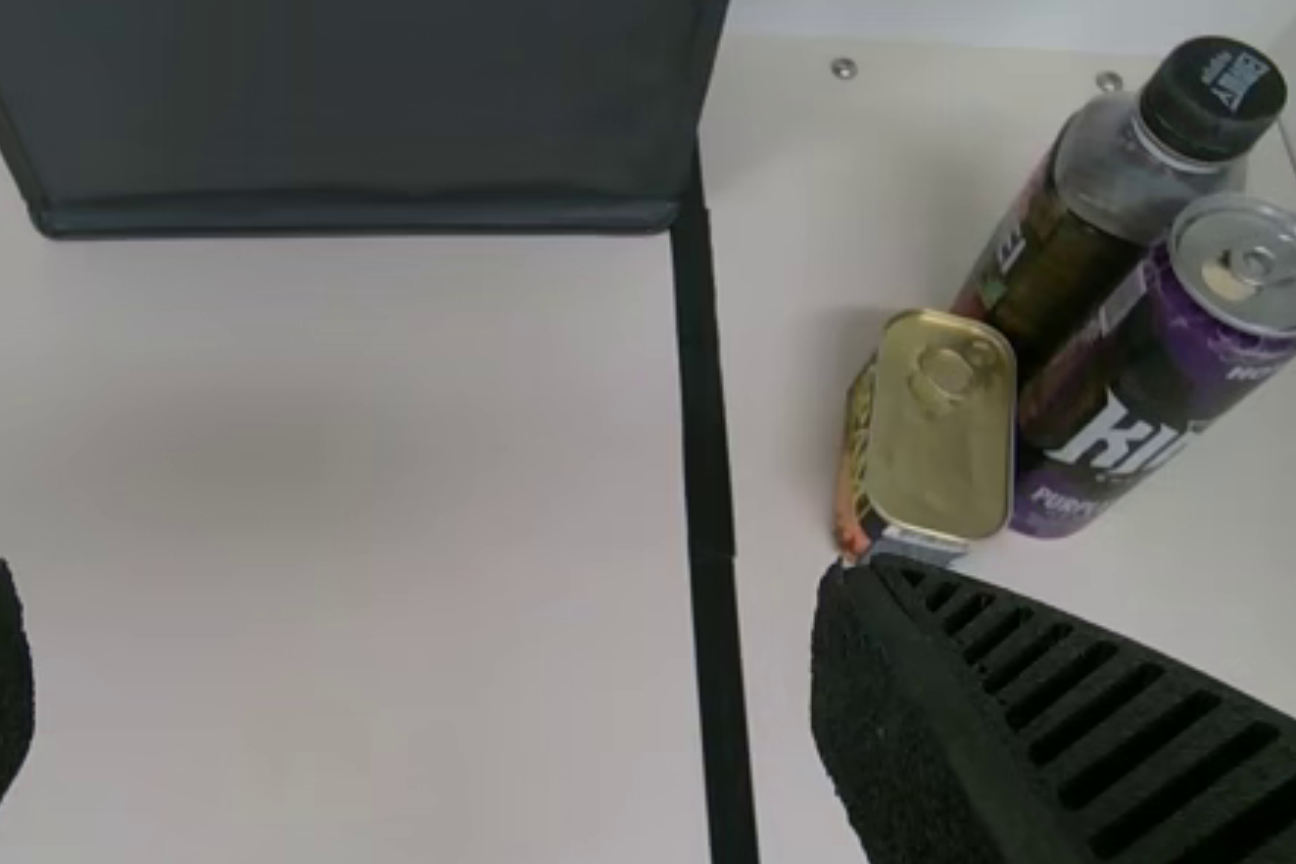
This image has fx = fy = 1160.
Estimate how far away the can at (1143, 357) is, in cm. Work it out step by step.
True size ≈ 5.1 cm
Edges: (1099, 313), (1209, 423)
Size in the image = √((1209 - 1099)² + (423 - 313)²) = 156 px
Depth = focal length × true size / size in the image = 1160 × 5.1 / 156 = 37.9 cm
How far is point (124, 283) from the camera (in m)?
0.51
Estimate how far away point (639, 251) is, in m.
0.53
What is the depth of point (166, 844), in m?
0.41
